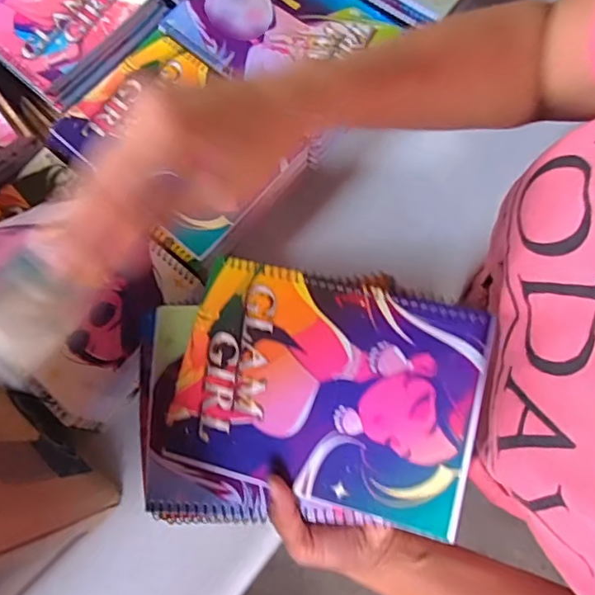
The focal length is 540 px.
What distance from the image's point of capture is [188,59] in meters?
0.502

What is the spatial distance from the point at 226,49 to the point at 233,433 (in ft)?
1.164

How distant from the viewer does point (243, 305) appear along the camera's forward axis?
1.299 feet

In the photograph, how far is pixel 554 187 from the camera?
287mm

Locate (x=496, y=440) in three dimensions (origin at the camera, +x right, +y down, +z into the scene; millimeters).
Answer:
(108, 78, 313)

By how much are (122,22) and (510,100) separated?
0.379m

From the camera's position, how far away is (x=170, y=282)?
0.448 m

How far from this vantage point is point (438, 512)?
36.5 centimetres

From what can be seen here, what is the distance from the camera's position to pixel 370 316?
381 mm

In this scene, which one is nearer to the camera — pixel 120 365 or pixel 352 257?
pixel 120 365

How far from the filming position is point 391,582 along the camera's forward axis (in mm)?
392

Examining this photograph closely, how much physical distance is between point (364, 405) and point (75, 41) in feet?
1.398

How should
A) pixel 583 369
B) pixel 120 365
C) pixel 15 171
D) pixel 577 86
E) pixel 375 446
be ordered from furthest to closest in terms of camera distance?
pixel 15 171
pixel 120 365
pixel 375 446
pixel 577 86
pixel 583 369

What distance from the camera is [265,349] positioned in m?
0.386

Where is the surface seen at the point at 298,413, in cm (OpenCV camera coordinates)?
(0.0, 7.9, 37.7)

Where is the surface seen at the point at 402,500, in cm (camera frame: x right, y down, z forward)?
(6.7, 13.1, 36.8)

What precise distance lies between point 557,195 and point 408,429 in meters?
0.172

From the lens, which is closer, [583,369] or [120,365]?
[583,369]

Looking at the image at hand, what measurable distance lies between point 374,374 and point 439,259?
0.203 metres

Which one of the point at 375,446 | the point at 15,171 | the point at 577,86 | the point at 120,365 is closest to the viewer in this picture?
the point at 577,86

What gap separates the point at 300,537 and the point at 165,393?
0.436ft

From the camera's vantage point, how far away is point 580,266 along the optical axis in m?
0.275

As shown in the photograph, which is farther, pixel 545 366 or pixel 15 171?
pixel 15 171
